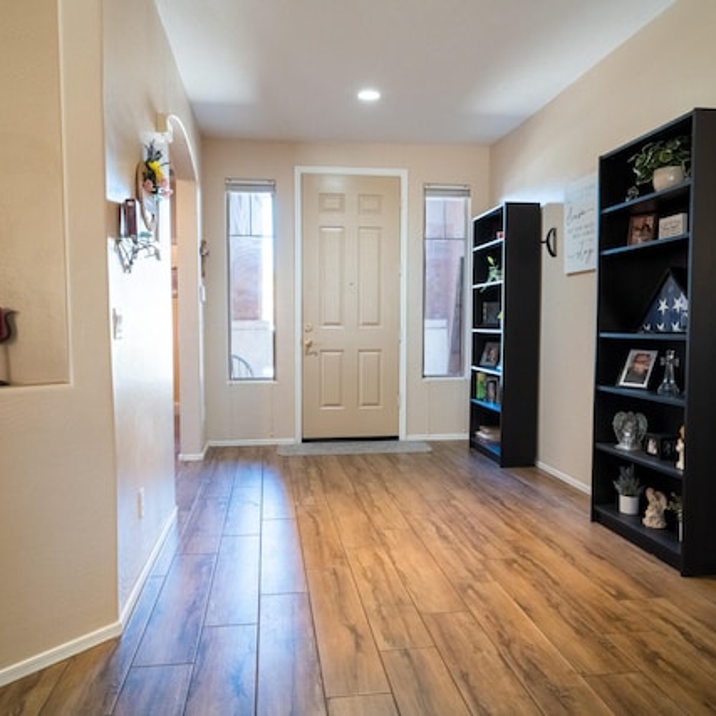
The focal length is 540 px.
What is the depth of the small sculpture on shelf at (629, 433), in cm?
275.1
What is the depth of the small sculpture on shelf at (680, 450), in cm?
238.9
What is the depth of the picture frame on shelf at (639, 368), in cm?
275.2
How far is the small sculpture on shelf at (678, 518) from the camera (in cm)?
256.1
